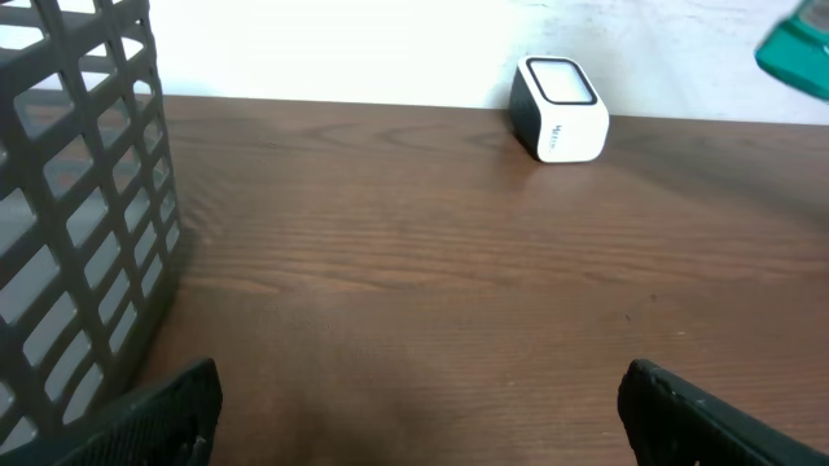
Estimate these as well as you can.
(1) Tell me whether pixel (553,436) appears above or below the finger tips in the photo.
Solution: below
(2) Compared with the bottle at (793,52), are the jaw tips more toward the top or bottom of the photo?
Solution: bottom
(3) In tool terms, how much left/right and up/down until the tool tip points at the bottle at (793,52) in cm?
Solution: right 26.7 cm, up 5.8 cm
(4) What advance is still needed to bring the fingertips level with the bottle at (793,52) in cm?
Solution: 25.2 cm
